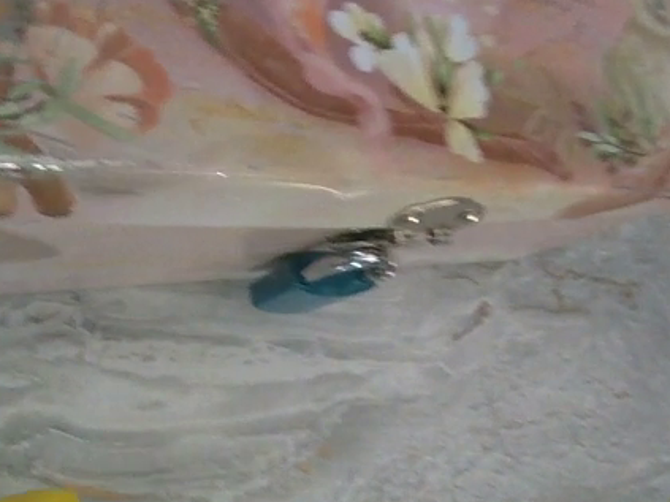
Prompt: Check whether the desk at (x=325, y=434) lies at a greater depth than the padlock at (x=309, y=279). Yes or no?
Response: yes

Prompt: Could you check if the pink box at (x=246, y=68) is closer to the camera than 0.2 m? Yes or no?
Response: yes

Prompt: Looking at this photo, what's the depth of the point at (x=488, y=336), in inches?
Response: about 9.0 in

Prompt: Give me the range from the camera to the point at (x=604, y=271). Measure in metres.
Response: about 0.276 m

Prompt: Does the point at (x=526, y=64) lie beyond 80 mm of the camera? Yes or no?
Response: yes

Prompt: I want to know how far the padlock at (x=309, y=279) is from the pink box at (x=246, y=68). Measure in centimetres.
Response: about 6.1 cm

